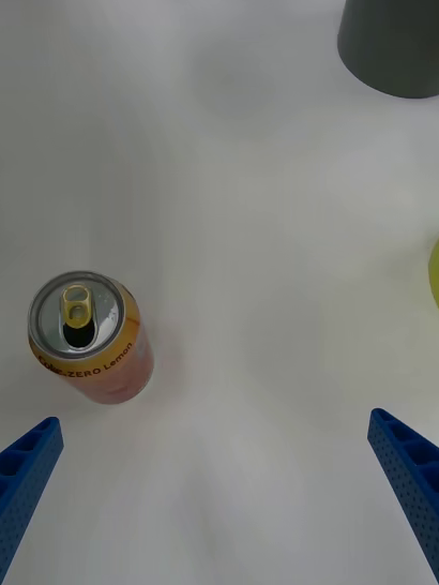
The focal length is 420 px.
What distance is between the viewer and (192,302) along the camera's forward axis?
0.379m

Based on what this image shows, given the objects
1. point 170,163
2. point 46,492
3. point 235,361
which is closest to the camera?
point 46,492

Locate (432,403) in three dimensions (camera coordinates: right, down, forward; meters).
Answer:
(0.187, 0.098, 0.366)

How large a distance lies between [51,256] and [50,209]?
52mm

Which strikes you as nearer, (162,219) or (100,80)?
(162,219)

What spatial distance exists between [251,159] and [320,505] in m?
0.340

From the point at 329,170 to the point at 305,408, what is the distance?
26.0cm

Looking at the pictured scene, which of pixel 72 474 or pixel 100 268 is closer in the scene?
pixel 72 474

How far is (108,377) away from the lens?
25.6cm

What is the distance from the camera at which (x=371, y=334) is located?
15.25 inches

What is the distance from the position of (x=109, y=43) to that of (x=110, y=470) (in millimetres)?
480

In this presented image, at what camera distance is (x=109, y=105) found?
0.467 m

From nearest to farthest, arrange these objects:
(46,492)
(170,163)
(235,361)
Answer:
(46,492) → (235,361) → (170,163)

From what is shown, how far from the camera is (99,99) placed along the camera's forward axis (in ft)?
1.539

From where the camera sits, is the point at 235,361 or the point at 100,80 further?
the point at 100,80

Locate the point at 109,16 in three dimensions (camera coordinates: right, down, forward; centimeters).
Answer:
(-13.8, -34.6, 53.0)

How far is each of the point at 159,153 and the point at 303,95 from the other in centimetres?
19.7

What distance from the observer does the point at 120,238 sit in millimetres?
397

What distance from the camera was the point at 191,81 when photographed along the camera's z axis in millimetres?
495

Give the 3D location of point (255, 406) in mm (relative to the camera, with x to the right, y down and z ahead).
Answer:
(30, 95, 348)

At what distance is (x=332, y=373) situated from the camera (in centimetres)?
36.9

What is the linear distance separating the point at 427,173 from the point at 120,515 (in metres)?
0.457

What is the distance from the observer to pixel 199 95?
1.596ft
